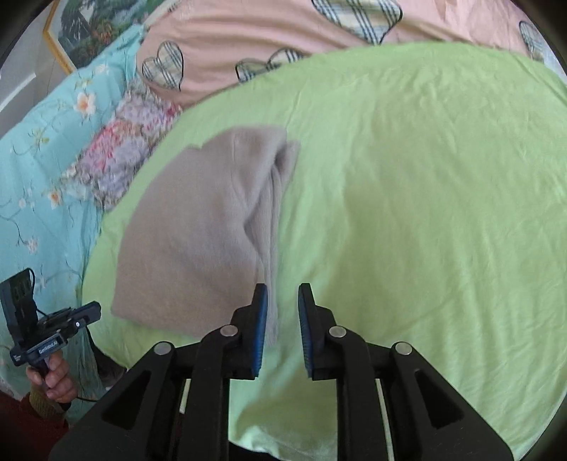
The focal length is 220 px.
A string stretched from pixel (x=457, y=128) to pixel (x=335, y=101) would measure 21.9 cm.
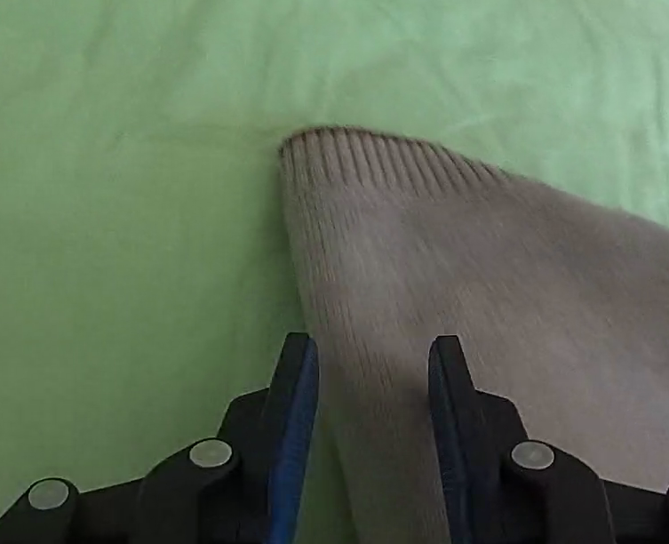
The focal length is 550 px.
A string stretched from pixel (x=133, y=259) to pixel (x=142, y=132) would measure 4.4 cm.
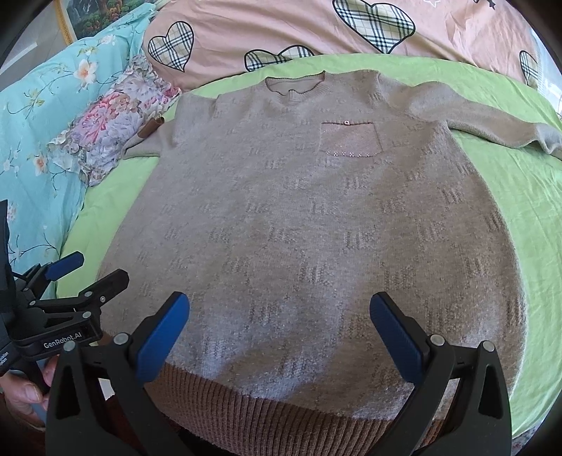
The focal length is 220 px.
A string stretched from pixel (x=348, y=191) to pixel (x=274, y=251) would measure 9.9 cm.
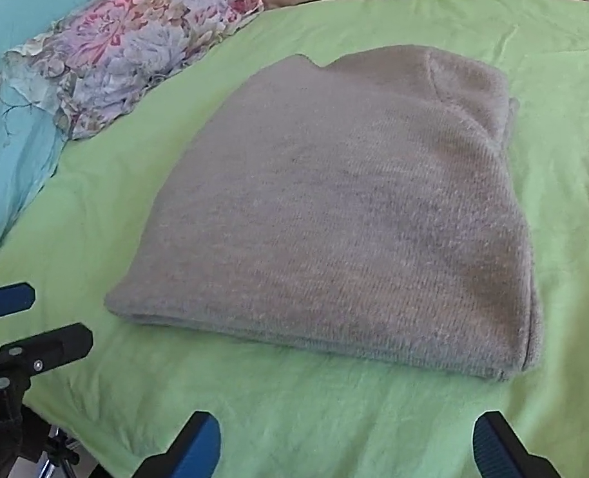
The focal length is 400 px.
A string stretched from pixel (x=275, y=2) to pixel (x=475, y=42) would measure 43.8 cm.
